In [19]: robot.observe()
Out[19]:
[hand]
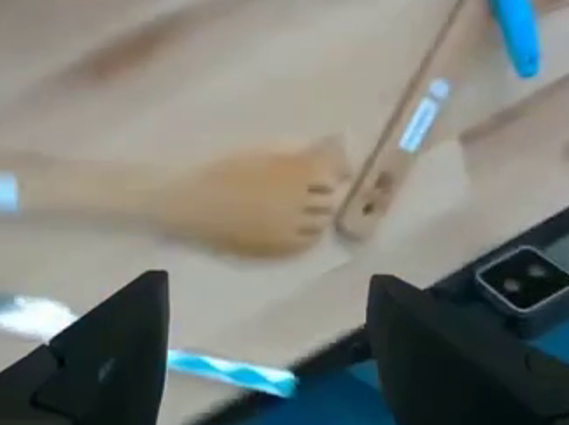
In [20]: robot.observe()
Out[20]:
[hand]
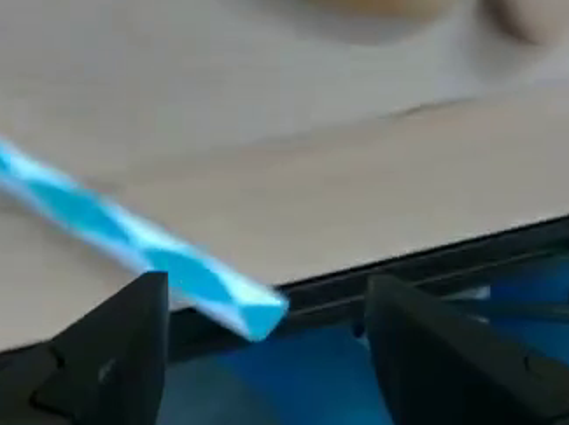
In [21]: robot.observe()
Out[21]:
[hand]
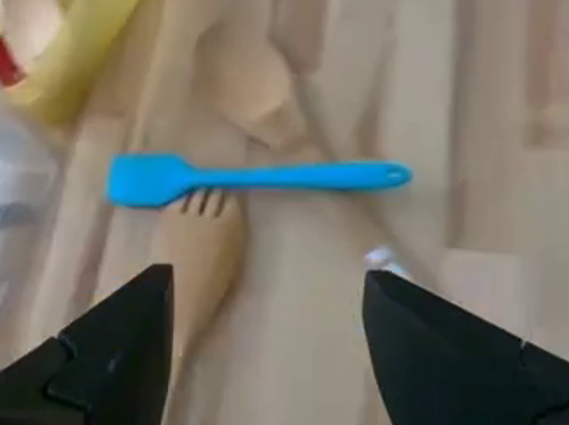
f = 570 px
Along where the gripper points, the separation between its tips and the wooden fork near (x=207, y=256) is 9.6 inches.
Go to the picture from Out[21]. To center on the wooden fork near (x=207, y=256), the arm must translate left.
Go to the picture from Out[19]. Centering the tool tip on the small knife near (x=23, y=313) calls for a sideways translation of 4.3 inches to the left.
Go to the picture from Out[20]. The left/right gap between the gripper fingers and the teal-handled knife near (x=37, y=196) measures 2.1 inches to the left.
